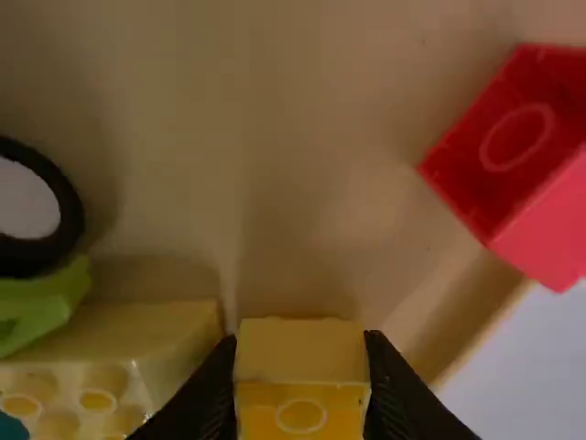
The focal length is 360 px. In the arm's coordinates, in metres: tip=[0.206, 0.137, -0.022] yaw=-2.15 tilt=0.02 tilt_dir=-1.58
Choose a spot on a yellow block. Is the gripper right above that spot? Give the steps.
Yellow block: at (301, 358)
Where the gripper would land: (302, 353)
Offset right in the image ≈ 0.000 m
Offset up in the image ≈ 0.012 m
Image right, in the arm's axes = (cos(yaw), sin(yaw)) = (cos(-2.15), sin(-2.15)) = (-0.547, -0.837)
Image up, in the arm's axes = (-sin(yaw), cos(yaw)) = (0.837, -0.547)
Move = offset right × image right + offset up × image up = 0.000 × (-0.547, -0.837) + 0.012 × (0.837, -0.547) = (0.010, -0.007) m
Goal = tip + move = (0.206, 0.137) + (0.010, -0.007) = (0.216, 0.130) m
Length of the move = √(0.010² + (-0.007)²) = 0.012 m
Lined up (within 0.02 m)? 0.012 < 0.02, so yes
